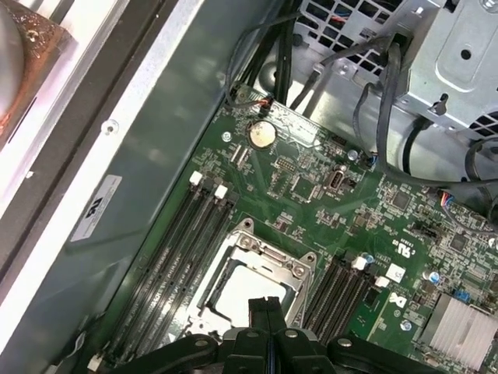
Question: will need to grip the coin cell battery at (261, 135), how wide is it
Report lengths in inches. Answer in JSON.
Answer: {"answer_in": 0.8}

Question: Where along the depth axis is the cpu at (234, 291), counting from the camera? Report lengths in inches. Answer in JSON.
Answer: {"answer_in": 8.9}

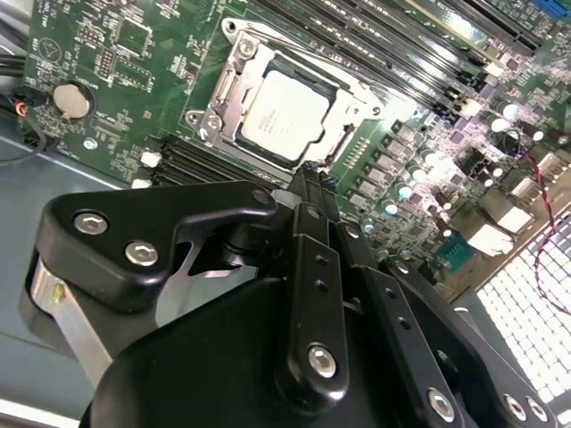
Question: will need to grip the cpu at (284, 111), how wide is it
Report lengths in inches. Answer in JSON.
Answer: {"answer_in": 1.7}

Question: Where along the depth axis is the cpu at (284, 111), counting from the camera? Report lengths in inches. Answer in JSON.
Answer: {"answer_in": 7.9}

